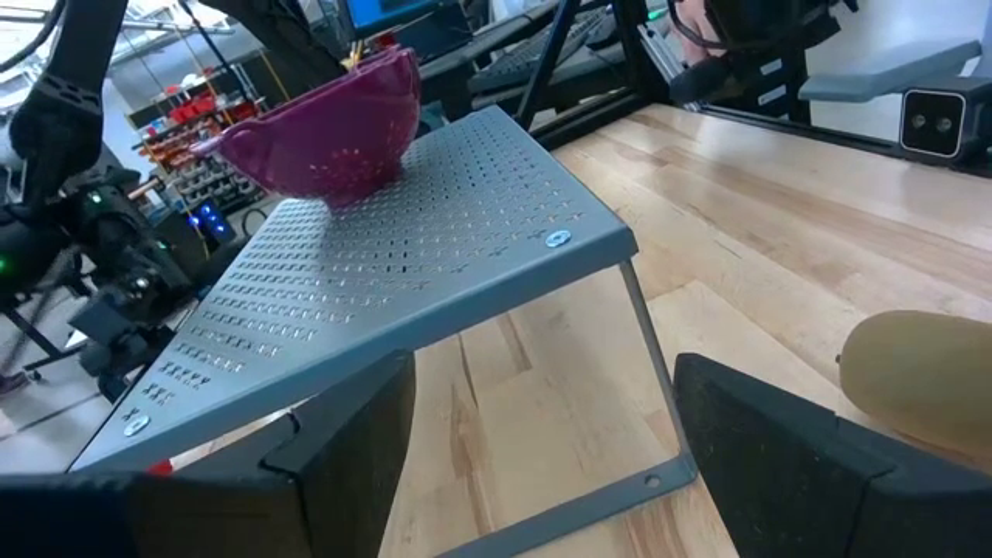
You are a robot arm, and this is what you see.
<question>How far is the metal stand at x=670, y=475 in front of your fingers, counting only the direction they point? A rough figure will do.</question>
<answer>About 10 cm.</answer>
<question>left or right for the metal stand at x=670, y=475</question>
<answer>Right, that's it.</answer>
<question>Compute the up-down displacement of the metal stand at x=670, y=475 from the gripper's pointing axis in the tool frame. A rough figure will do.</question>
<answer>Around 12 cm down, I think.</answer>
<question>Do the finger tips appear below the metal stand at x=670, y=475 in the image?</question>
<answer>No.</answer>
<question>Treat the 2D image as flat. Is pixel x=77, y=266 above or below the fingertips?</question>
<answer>In the 2D image, pixel x=77, y=266 is above the fingertips.</answer>
